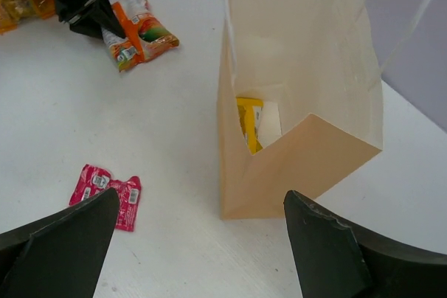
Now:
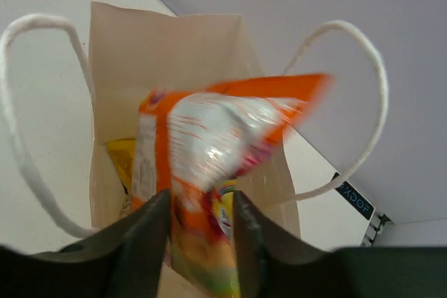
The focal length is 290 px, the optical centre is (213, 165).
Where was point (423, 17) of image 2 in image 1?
out of view
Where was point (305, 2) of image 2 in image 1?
out of view
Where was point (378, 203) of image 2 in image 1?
out of view
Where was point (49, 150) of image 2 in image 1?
[183, 104]
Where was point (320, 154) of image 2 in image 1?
[438, 128]
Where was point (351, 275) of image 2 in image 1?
on the gripper
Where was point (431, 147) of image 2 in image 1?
out of view
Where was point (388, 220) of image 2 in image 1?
out of view
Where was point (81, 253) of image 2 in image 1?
on the gripper
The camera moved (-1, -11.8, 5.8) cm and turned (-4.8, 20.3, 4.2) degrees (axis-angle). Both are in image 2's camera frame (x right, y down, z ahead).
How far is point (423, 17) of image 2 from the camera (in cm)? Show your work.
In image 1: out of view, so can't triangulate
Estimated depth ≈ 32.0 cm
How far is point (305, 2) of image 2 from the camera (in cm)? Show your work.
In image 1: out of view, so can't triangulate
Estimated depth ≈ 38.6 cm
